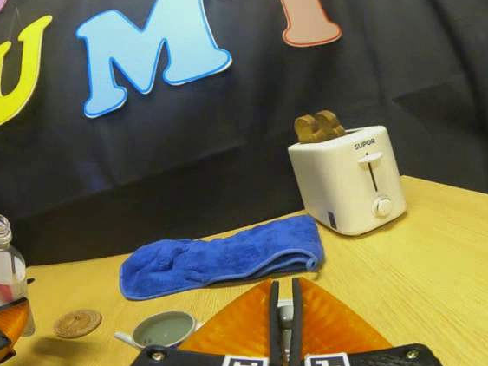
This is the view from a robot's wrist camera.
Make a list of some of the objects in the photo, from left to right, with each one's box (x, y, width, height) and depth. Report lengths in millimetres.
1. blue towel: [120, 215, 204, 85], 384 mm
2. white toaster: [288, 126, 118, 109], 379 mm

